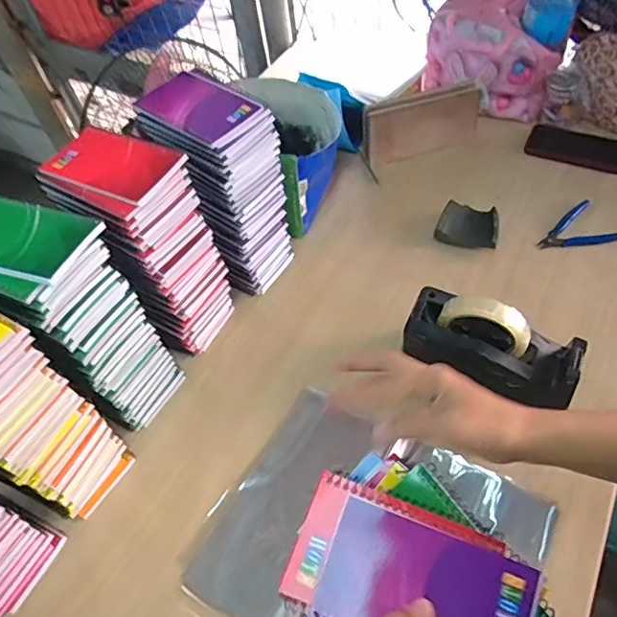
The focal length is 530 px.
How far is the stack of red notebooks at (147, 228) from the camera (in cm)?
66.5
